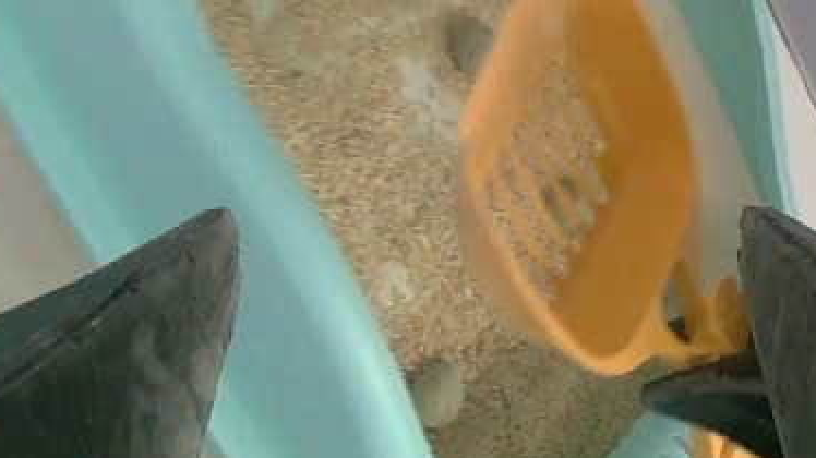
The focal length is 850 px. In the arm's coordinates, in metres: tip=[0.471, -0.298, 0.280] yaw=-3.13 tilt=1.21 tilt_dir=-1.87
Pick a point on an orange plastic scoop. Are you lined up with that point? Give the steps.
Orange plastic scoop: pixel (577, 164)
Spot straight below the gripper: (94, 278)
Offset right in the picture ≈ 0.104 m
Offset up in the picture ≈ 0.034 m
Picture right, in the arm's axes = (cos(yaw), sin(yaw)) = (cos(-3.13), sin(-3.13)) = (-1.000, -0.012)
Picture up, in the arm's axes = (-sin(yaw), cos(yaw)) = (0.012, -1.000)
Move = offset right × picture right + offset up × picture up = 0.104 × (-1.000, -0.012) + 0.034 × (0.012, -1.000) = (-0.104, -0.035) m
New position = tip + move = (0.471, -0.298) + (-0.104, -0.035) = (0.367, -0.333) m
Length of the move = √((-0.104)² + (-0.035)²) = 0.110 m
Lined up (within 0.02 m)? 0.110 ≥ 0.02, so no
